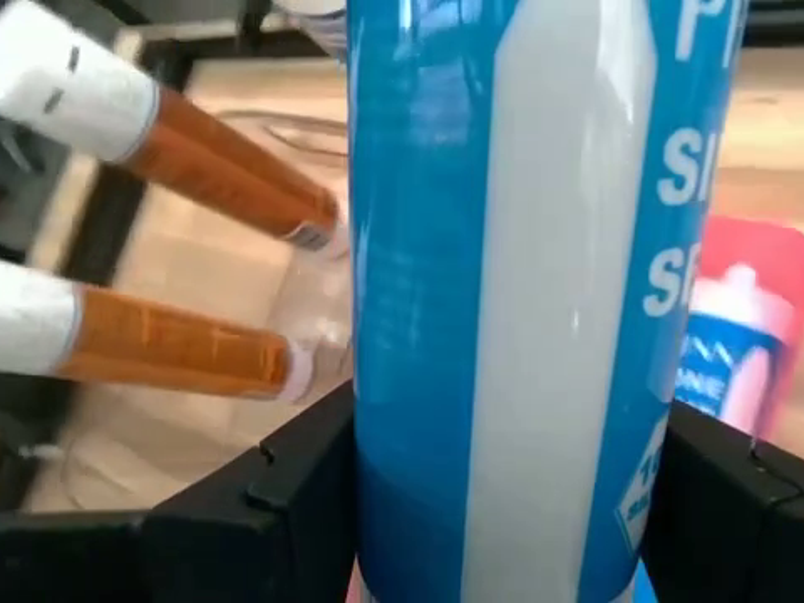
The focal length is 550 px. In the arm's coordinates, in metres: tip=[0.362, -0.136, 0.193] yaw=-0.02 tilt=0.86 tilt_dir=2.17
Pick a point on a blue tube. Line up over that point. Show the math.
Blue tube: pixel (536, 123)
Going straight down, the gripper lands at: (497, 399)
Offset right in the picture ≈ 0.033 m
Offset up in the picture ≈ 0.021 m
Picture right, in the arm's axes = (cos(yaw), sin(yaw)) = (cos(-0.02), sin(-0.02)) = (1.000, -0.020)
Picture up, in the arm's axes = (-sin(yaw), cos(yaw)) = (0.020, 1.000)
Move = offset right · picture right + offset up · picture up = 0.033 · (1.000, -0.020) + 0.021 · (0.020, 1.000) = (0.033, 0.020) m
Target = tip + move = (0.362, -0.136) + (0.033, 0.020) = (0.395, -0.116) m
Distance to move = √(0.033² + 0.020²) = 0.039 m
Lined up before the move (within 0.02 m)? 0.039 ≥ 0.02, so no
